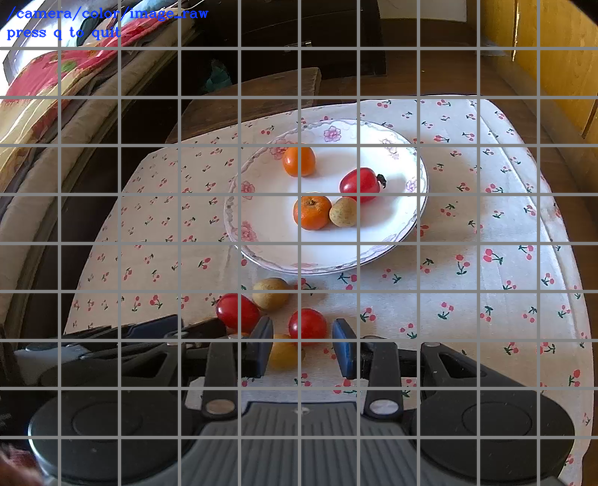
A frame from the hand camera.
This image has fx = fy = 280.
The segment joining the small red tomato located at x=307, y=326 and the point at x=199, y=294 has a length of 12.1cm.
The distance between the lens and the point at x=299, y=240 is 24.5cm.
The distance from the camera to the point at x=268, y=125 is 35.7cm.
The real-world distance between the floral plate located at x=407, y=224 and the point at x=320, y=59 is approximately 85.3cm.
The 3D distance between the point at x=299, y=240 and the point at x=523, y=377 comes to 22.0cm.
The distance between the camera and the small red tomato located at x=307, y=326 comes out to 19.2cm.
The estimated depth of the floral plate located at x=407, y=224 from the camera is 19.3cm.
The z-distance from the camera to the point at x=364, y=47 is 69.3cm.
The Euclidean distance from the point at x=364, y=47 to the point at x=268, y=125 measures 65.3cm.
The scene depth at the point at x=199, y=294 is 25.4cm.
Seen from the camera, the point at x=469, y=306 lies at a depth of 18.2cm.
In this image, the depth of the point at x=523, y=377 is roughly 14.3cm.
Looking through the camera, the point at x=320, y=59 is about 75.3cm away.
